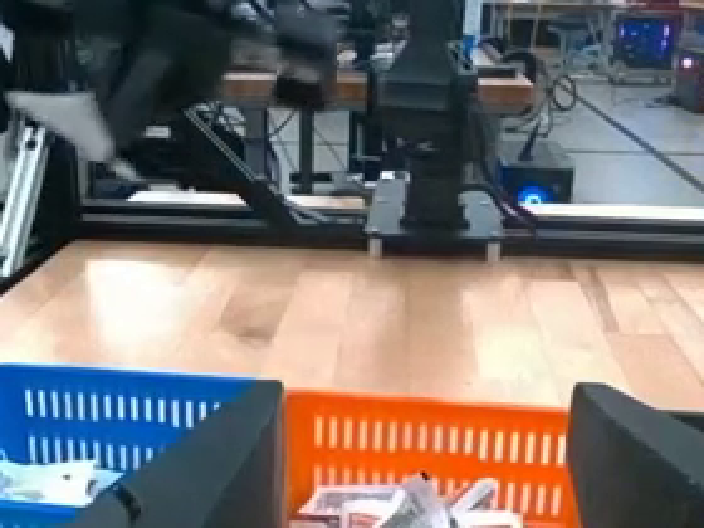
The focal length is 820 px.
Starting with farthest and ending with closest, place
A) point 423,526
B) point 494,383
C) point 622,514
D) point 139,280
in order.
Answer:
point 139,280 > point 494,383 > point 423,526 > point 622,514

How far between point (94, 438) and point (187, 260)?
0.350m

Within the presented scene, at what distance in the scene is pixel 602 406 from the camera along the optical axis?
96mm

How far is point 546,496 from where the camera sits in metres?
0.385

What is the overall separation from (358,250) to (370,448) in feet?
1.303

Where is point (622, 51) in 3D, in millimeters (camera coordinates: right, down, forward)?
(1317, -1034, 4045)

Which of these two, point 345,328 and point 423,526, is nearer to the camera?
point 423,526

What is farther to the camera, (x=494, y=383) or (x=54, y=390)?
(x=494, y=383)

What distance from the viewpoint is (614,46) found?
13.212ft

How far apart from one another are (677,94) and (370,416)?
158.95 inches

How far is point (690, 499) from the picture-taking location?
74mm

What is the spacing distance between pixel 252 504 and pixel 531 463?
32.1cm

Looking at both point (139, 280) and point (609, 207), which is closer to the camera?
point (139, 280)

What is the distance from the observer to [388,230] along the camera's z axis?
74.3 centimetres

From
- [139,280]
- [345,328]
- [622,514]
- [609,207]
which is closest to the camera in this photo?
[622,514]

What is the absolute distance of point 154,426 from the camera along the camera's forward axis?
405 mm

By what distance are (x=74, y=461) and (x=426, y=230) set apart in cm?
41.4

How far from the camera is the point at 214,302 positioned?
65.2 centimetres

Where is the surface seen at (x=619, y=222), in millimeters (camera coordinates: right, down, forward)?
(252, -39, 778)

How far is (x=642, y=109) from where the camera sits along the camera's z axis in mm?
3956

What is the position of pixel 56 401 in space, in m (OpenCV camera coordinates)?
(-0.151, 0.070, 0.410)

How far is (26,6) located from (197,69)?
0.341ft

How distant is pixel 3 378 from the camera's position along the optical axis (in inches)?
16.01
